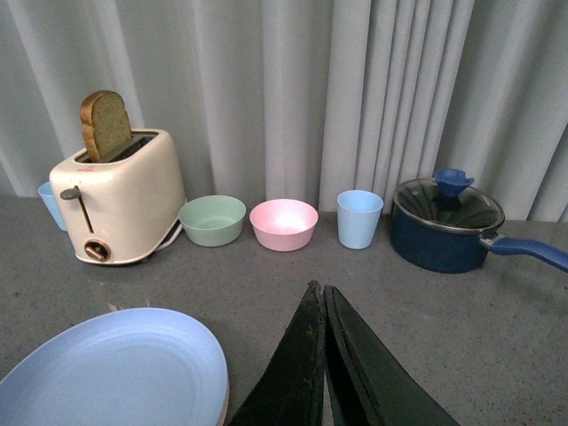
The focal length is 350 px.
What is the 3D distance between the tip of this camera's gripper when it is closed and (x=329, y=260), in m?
0.493

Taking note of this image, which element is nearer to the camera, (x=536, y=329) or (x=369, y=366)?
(x=369, y=366)

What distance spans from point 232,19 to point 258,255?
0.386 metres

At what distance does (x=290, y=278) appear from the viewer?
1.799 feet

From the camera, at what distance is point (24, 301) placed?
1.653 ft

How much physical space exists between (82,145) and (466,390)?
0.749 m

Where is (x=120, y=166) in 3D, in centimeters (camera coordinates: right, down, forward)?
(-23.6, -7.3, 50.6)

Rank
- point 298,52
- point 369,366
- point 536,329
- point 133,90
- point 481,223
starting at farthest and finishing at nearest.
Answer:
point 133,90
point 298,52
point 481,223
point 536,329
point 369,366

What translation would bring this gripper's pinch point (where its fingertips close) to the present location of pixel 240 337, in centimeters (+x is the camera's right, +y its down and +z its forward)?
(-6.5, 13.2, 35.2)

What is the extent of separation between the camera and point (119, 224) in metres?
0.514

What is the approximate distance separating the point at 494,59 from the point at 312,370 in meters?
0.655

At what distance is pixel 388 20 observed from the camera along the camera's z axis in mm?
520

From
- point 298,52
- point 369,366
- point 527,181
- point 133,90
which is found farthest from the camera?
point 527,181

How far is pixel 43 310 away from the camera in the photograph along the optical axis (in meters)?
0.489

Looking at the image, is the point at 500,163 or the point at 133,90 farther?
the point at 500,163

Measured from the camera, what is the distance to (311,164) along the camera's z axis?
70.3 centimetres

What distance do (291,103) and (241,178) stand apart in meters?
0.193

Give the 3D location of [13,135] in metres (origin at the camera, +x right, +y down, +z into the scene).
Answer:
(-0.546, -0.166, 0.707)

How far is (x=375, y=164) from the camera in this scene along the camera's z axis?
661 millimetres

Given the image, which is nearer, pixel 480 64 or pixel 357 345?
pixel 357 345

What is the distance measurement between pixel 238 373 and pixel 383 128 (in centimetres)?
45.8

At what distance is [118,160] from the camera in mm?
550

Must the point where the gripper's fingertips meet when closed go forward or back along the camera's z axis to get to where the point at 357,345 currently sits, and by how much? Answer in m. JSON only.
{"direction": "back", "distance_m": 0.028}

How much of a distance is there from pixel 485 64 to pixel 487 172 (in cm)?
20.8

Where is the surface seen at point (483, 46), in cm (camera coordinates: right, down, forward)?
(31.9, -27.4, 56.0)

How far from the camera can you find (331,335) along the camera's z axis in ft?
0.253

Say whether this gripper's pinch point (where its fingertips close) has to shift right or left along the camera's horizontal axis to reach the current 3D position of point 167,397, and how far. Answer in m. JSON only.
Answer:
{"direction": "left", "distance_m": 0.130}
